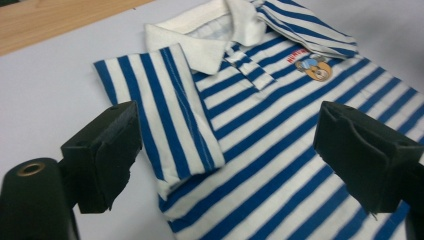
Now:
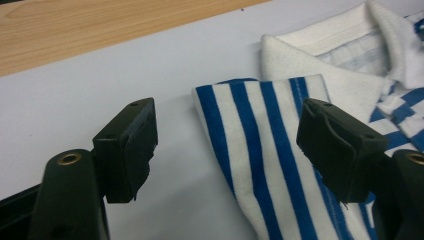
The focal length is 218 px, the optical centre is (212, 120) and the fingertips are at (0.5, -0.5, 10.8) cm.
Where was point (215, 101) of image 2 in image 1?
[107, 70]
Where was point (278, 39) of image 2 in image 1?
[155, 25]
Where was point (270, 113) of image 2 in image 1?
[149, 75]
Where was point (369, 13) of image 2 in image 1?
[224, 0]
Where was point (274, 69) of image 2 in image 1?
[152, 45]
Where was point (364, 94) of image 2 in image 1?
[214, 53]
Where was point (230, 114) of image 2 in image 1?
[118, 77]
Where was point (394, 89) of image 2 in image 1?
[239, 48]
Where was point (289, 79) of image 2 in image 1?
[159, 49]
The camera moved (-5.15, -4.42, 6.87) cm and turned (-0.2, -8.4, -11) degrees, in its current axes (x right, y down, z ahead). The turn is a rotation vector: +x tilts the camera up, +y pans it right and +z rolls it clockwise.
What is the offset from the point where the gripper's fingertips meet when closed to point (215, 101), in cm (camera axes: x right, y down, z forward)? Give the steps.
Same point in image 1: (107, 70)
Lens distortion: small
Without the rotation = (107, 70) rotated by (0.2, 8.4, 11) degrees = (154, 57)
Parallax in x = 154 - 215 = -61 px
Pixels from centre = 154 - 212 = -58 px
Depth = (focal length · move right - pixels from centre · move ahead) / parallax = (218 · (-5.15) - (-58) · 6.87) / (-61) = (-1122.7 - (-398.46)) / (-61) = -724.24 / (-61) = 11.9 cm
Right of the camera = (x - centre x) · depth / focal length = (215 - 212) · 11.9 / 218 = 0.2 cm
Down from the camera = (y - centre y) · depth / focal length = (101 - 120) · 11.9 / 218 = -1.0 cm
Offset = (right, down, depth) - fingertips = (0.2, -1.0, 11.9) - (0.5, -0.5, 10.8) = (-0.3, -0.5, 1.1) cm
Would closing now pinch that exact spot? maybe
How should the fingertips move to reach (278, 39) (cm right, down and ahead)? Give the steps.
Same point in image 1: (155, 25)
Lens distortion: small
Without the rotation = (155, 25) rotated by (0.2, 8.4, 11) degrees = (207, 20)
Parallax in x = 207 - 278 = -71 px
Pixels from centre = 207 - 212 = -5 px
Depth = (focal length · move right - pixels from centre · move ahead) / parallax = (218 · (-5.15) - (-5) · 6.87) / (-71) = (-1122.7 - (-34.35)) / (-71) = -1088.35 / (-71) = 15.3 cm
Right of the camera = (x - centre x) · depth / focal length = (278 - 212) · 15.3 / 218 = 4.6 cm
Down from the camera = (y - centre y) · depth / focal length = (39 - 120) · 15.3 / 218 = -5.7 cm
Offset = (right, down, depth) - fingertips = (4.6, -5.7, 15.3) - (0.5, -0.5, 10.8) = (4.1, -5.2, 4.5) cm
Would closing now pinch that exact spot? no
